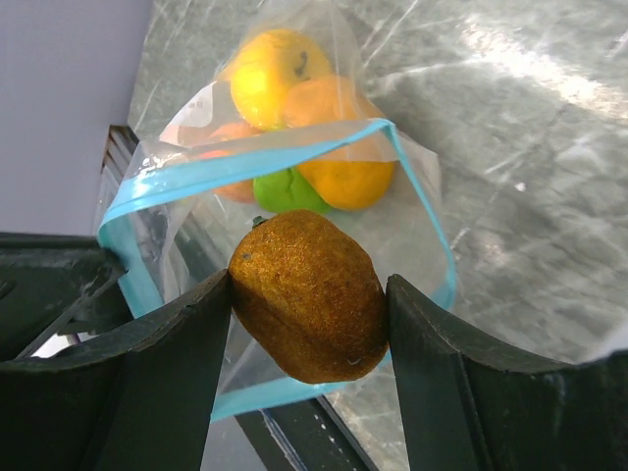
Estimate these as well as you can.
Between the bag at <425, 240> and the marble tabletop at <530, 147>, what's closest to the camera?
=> the marble tabletop
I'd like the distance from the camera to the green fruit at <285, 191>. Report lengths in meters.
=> 0.286 m
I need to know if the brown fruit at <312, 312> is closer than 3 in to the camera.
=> no
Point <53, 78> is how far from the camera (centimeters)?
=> 52.0 cm
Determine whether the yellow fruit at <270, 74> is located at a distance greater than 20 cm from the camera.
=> yes
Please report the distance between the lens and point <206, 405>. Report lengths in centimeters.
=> 11.7 cm
